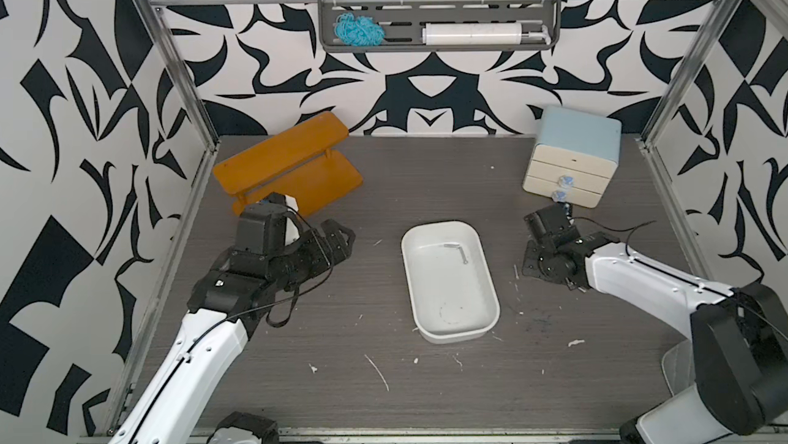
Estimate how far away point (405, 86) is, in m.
1.146
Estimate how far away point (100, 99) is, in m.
0.835
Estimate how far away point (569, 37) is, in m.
1.035
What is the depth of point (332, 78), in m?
1.132
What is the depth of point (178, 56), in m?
1.051
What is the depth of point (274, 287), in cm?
58.9
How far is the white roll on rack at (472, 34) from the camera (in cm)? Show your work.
Real size ≈ 19.5 cm
Opposite edges: (422, 34), (521, 34)
Size in pixels = 521 - 422 = 99 px
Focal length ≈ 460 px
Depth = focal length · real size / size in pixels = 460 · 19.5 / 99 = 90.6 cm
